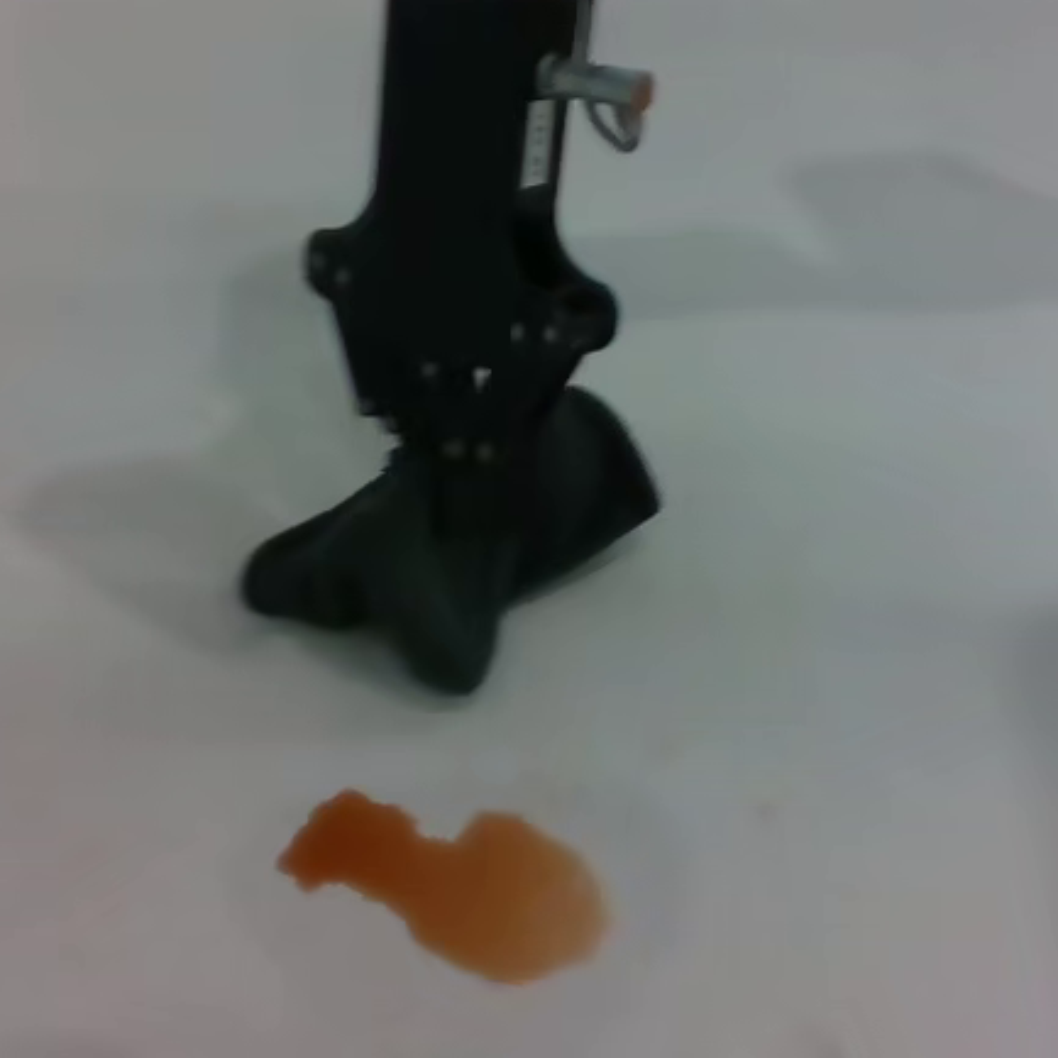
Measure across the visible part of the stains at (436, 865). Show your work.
Real size: about 7.8 cm
Edge pixels: (321, 806), (595, 947)
Size in the image = sqrt((595 - 321)^2 + (947 - 806)^2) = 308 px
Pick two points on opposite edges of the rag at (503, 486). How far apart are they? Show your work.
Real size: about 9.7 cm
Edge pixels: (360, 626), (594, 398)
Size in the image = sqrt((594 - 360)^2 + (626 - 398)^2) = 327 px
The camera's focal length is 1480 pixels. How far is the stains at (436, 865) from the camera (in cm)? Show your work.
Distance = focal length * real size / size in the image = 1480 * 7.8 / 308 = 37.5 cm
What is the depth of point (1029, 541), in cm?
45.0
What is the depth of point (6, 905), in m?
0.36
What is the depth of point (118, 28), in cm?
77.8
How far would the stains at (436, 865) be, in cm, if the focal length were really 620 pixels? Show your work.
Distance = focal length * real size / size in the image = 620 * 7.8 / 308 = 15.7 cm
